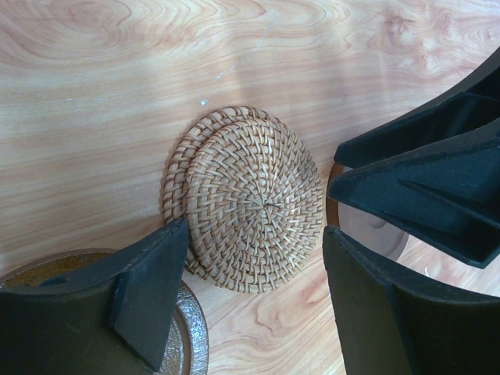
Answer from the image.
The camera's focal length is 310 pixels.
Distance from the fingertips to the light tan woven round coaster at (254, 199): 25 mm.
